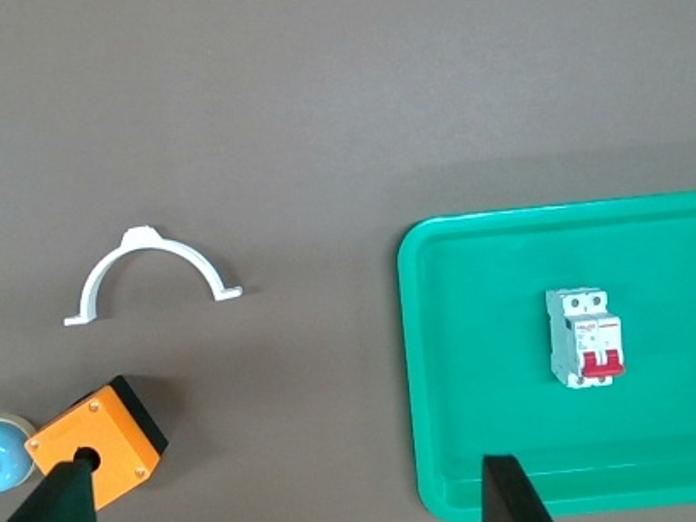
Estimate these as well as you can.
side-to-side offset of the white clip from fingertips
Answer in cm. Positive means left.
14.6
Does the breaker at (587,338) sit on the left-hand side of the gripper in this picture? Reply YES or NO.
NO
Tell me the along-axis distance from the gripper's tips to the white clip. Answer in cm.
39.6
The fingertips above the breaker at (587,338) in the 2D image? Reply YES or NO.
NO
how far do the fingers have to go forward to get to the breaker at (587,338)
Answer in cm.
33.6
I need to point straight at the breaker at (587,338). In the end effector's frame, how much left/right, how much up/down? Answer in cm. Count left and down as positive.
-21.1, 6.4
